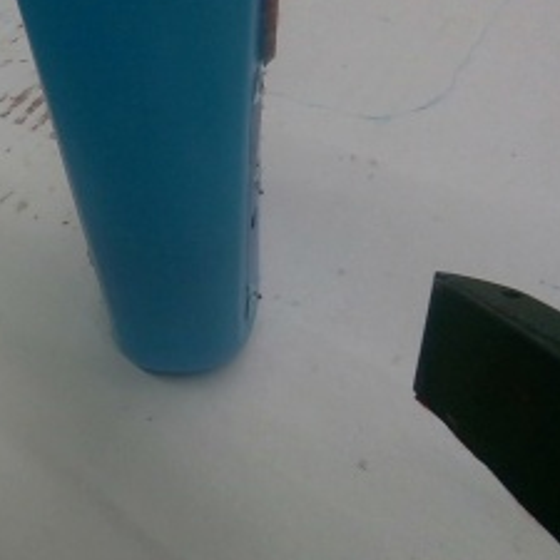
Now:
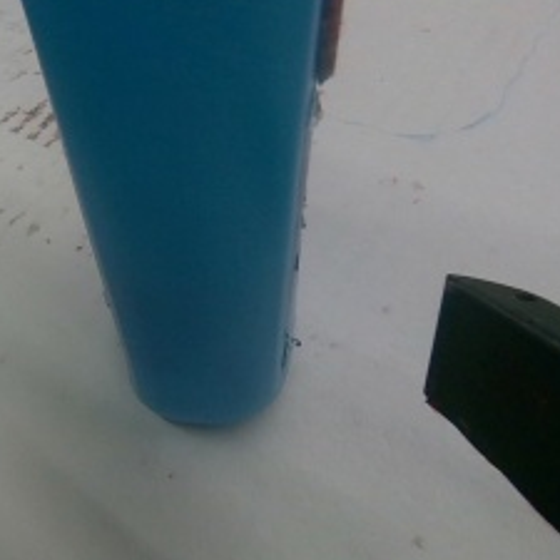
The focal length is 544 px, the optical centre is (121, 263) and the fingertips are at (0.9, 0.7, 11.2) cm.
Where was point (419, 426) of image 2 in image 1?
[367, 371]
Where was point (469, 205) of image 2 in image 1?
[418, 179]
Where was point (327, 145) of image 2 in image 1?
[292, 126]
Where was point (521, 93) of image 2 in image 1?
[469, 77]
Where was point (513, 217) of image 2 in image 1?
[457, 189]
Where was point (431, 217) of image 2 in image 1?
[384, 190]
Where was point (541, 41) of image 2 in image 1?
[489, 30]
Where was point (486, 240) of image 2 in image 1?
[432, 209]
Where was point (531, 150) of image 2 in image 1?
[475, 129]
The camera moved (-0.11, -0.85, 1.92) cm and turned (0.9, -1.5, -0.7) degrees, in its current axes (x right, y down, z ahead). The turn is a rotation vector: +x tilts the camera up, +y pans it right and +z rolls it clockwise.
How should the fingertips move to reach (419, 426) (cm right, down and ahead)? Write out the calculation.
Match in image 1: (367, 371)
Lens distortion: small
Without the rotation = (367, 371) rotated by (-0.9, 1.5, 0.7) degrees = (384, 384)
Parallax in y = 384 - 426 = -42 px
Pixels from centre = 384 - 263 = 121 px
Depth = (focal length * move down - pixels from centre * move ahead) / parallax = (544 * (-0.85) - 121 * 1.92) / (-42) = (-462.4 - 232.32) / (-42) = -694.72 / (-42) = 16.5 cm
Right of the camera = (x - centre x) * depth / focal length = (419 - 121) * 16.5 / 544 = 9.0 cm
Down from the camera = (y - centre y) * depth / focal length = (426 - 263) * 16.5 / 544 = 4.9 cm
From the fingertips = (right, down, depth) - fingertips = (9.0, 4.9, 16.5) - (0.9, 0.7, 11.2) = (8.1, 4.2, 5.3) cm
Is that point where the fingertips would close? no
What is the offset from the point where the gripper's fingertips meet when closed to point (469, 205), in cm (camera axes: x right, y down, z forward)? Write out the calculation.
Match in image 1: (418, 179)
Lens distortion: small
Without the rotation = (418, 179) rotated by (-0.9, 1.5, 0.7) degrees = (437, 190)
Parallax in x = 437 - 469 = -32 px
Pixels from centre = 437 - 121 = 316 px
Depth = (focal length * move right - pixels from centre * move ahead) / parallax = (544 * (-0.11) - 316 * 1.92) / (-32) = (-59.84 - 606.72) / (-32) = -666.56 / (-32) = 20.8 cm
Right of the camera = (x - centre x) * depth / focal length = (469 - 121) * 20.8 / 544 = 13.3 cm
Down from the camera = (y - centre y) * depth / focal length = (205 - 263) * 20.8 / 544 = -2.2 cm
From the fingertips = (right, down, depth) - fingertips = (13.3, -2.2, 20.8) - (0.9, 0.7, 11.2) = (12.4, -2.9, 9.6) cm
Is that point where the fingertips would close? no
